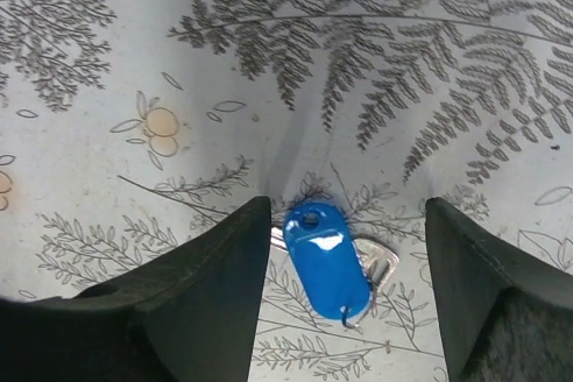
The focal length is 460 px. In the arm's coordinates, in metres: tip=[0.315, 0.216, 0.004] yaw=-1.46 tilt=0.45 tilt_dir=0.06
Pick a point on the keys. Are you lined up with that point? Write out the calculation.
Keys: pixel (326, 275)
Where the gripper would land: (347, 204)
Offset right in the image: about -0.008 m
Offset up in the image: about -0.022 m
Image right, in the arm's axes = (cos(yaw), sin(yaw)) = (cos(-1.46), sin(-1.46)) = (0.111, -0.994)
Image up, in the arm's axes = (-sin(yaw), cos(yaw)) = (0.994, 0.111)
Move = offset right * image right + offset up * image up = -0.008 * (0.111, -0.994) + (-0.022) * (0.994, 0.111) = (-0.023, 0.006) m
Goal = tip + move = (0.315, 0.216) + (-0.023, 0.006) = (0.292, 0.222) m
Distance to move = sqrt((-0.023)^2 + 0.006^2) = 0.024 m
Lined up (within 0.02 m)? 0.024 >= 0.02, so no
